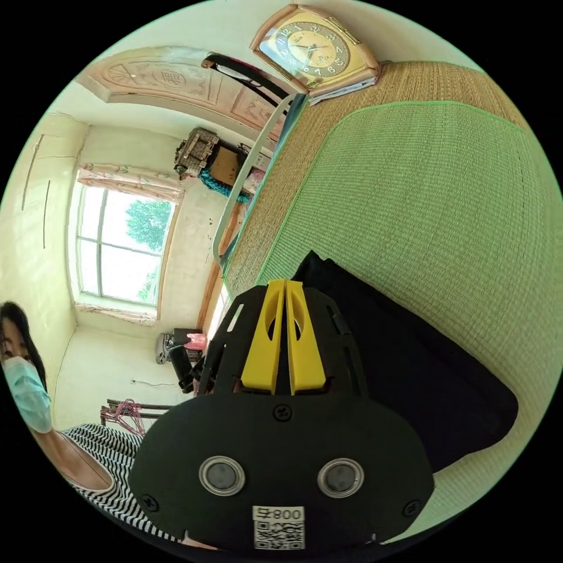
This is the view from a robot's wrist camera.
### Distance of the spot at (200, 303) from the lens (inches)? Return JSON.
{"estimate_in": 122.2}

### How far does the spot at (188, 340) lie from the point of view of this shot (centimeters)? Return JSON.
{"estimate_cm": 279.0}

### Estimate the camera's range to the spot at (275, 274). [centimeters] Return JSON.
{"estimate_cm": 39.3}

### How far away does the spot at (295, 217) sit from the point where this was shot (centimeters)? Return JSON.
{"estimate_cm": 37.0}

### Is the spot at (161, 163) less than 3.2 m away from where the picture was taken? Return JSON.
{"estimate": true}

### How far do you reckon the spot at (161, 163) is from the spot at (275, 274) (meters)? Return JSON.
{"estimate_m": 2.687}

